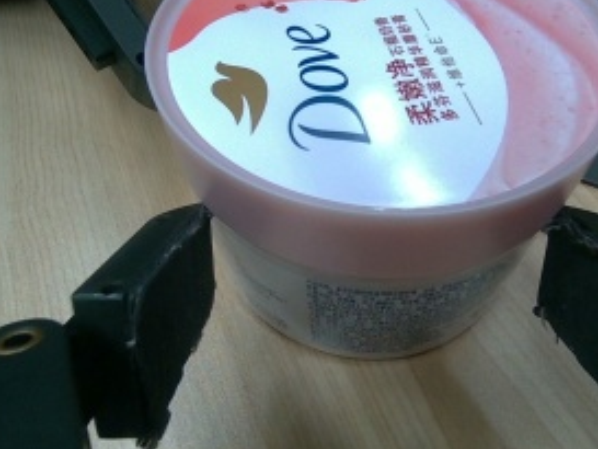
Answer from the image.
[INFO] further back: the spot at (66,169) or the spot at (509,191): spot at (66,169)
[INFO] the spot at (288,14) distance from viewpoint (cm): 8.6
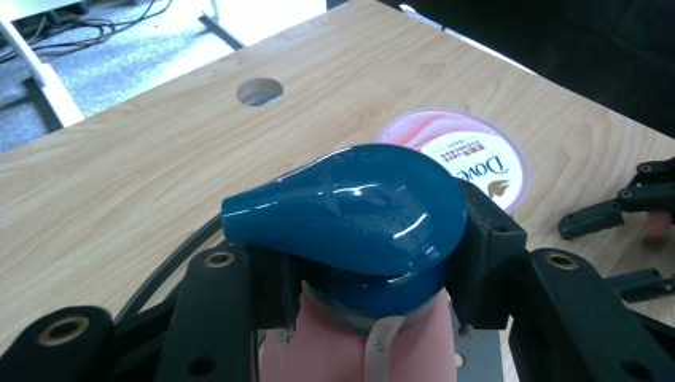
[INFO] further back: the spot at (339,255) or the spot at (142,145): spot at (142,145)
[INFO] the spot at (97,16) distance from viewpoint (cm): 166.2
